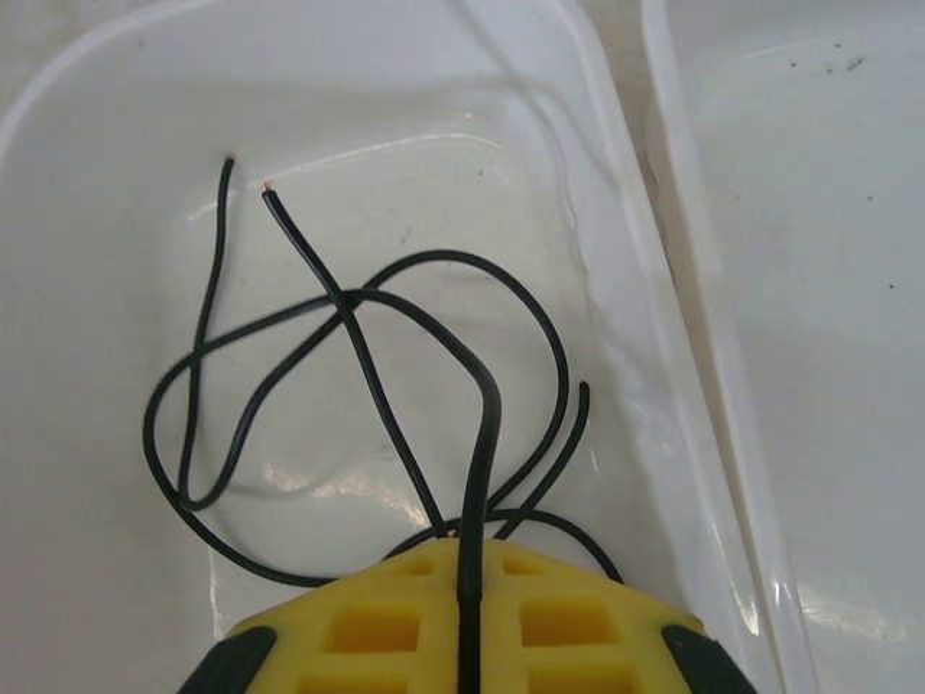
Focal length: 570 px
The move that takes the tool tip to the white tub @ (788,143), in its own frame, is 10.5 cm to the right, 5.4 cm up and 12.4 cm forward.
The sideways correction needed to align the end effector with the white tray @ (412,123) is 1.7 cm to the left.
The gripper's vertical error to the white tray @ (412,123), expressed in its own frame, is 5.9 cm up.
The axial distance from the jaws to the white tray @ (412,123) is 14.1 cm.
